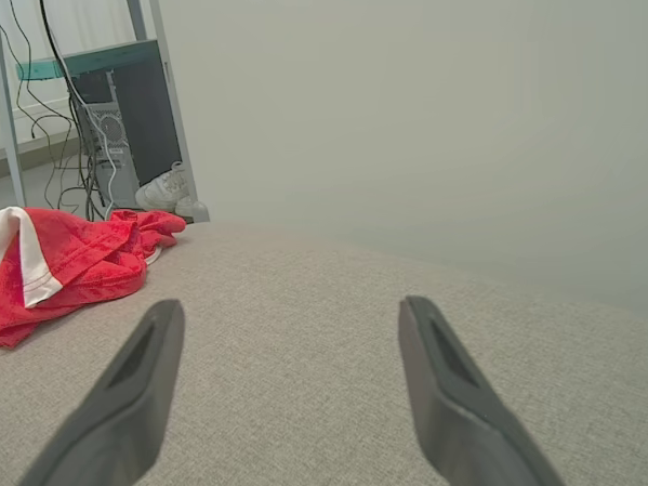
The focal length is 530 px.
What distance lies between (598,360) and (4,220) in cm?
39.6

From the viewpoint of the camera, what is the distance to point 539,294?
1.272 feet

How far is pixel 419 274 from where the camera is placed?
1.429ft

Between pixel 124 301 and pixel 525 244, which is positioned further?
pixel 525 244

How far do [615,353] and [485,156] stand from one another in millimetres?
382

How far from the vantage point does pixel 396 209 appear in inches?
29.78

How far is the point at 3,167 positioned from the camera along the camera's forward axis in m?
2.288

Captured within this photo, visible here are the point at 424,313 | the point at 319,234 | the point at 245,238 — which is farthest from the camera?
the point at 319,234

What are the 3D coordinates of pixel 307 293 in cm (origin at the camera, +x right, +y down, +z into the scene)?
(-1.3, 3.9, 40.8)

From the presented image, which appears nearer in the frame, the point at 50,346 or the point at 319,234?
the point at 50,346

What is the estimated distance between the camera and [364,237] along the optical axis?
0.811m

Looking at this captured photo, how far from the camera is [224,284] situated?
43.4cm

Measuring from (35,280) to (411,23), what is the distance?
507mm

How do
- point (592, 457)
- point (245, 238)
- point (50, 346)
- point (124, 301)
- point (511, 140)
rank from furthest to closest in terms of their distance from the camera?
point (511, 140) > point (245, 238) > point (124, 301) > point (50, 346) > point (592, 457)

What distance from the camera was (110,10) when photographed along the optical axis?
234.1 centimetres

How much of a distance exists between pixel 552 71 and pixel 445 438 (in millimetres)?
583

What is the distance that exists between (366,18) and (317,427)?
0.561 m

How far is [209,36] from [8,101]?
1.060m

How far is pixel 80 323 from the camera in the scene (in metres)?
0.395

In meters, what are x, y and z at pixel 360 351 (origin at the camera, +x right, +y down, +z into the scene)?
(0.022, 0.066, 0.326)

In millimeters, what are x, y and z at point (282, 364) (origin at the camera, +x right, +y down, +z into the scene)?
(-25, 74, 320)

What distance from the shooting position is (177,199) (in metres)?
1.588
